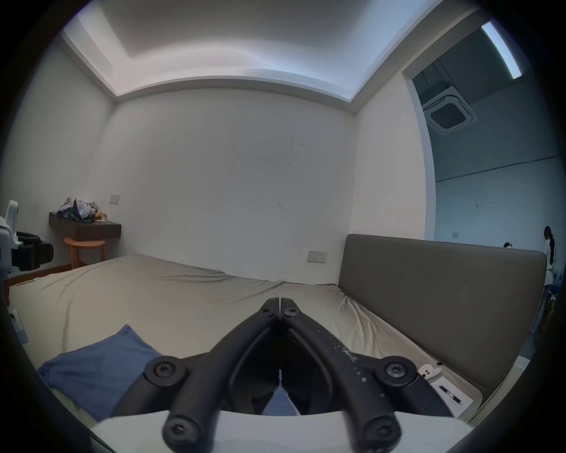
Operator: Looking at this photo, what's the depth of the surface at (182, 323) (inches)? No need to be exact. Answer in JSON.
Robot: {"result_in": 22}
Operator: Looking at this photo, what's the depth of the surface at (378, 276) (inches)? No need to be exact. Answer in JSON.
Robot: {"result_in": 36}
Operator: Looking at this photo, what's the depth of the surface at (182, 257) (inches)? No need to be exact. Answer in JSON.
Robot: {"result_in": 51}
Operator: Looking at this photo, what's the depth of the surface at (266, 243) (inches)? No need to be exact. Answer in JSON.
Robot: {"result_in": 55}
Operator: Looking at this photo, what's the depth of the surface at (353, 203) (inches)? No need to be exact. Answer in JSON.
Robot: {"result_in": 59}
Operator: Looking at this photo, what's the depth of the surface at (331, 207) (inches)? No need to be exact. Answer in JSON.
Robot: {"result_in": 58}
